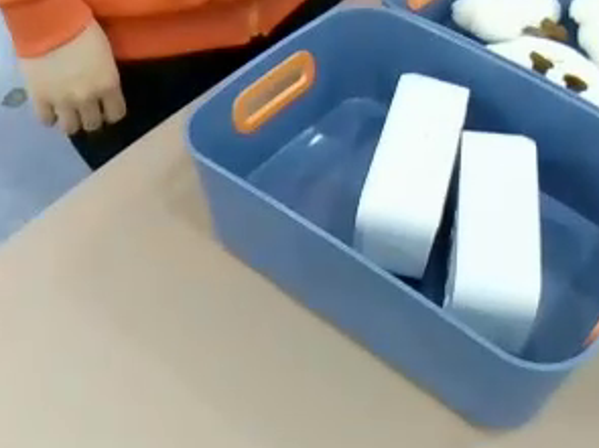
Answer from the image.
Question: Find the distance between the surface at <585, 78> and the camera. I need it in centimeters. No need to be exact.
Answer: 55 centimeters

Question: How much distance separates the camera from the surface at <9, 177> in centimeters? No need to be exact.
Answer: 179 centimeters

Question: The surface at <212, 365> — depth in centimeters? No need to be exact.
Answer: 45 centimeters

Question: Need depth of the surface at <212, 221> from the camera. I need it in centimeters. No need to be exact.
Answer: 52 centimeters

